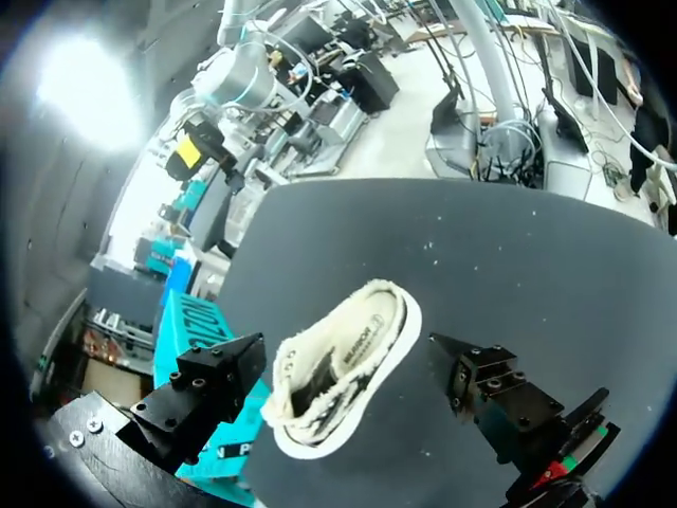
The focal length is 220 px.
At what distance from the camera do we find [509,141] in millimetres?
672

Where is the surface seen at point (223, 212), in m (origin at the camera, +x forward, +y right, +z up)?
(1.085, -0.667, 0.264)

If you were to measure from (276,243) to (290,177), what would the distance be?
80.34 inches

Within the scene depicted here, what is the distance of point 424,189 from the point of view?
0.964 feet

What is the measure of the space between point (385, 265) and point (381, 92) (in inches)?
82.97

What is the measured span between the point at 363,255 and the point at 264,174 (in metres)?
1.153

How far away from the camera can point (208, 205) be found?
54.67 inches

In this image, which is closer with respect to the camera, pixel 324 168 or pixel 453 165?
pixel 453 165

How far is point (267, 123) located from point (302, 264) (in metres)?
3.997

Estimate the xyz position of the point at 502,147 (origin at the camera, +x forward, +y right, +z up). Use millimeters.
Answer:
(715, 703, 500)

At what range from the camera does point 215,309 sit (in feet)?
1.767

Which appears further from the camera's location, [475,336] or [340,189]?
[340,189]

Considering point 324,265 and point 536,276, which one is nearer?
point 536,276

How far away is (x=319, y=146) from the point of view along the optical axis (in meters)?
2.044

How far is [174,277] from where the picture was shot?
1.076m

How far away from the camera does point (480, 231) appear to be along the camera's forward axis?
224mm

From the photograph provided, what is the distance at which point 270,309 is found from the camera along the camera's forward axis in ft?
1.335

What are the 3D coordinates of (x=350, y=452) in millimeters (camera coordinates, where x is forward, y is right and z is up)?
(204, 7, -241)

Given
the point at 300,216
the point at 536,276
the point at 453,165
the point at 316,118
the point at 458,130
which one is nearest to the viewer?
the point at 536,276

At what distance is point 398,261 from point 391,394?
0.162 metres

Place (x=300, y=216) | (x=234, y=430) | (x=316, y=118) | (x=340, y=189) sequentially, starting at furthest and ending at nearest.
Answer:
(x=316, y=118)
(x=300, y=216)
(x=340, y=189)
(x=234, y=430)

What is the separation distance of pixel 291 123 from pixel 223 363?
2.550m

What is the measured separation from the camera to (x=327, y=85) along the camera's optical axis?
5.733 ft
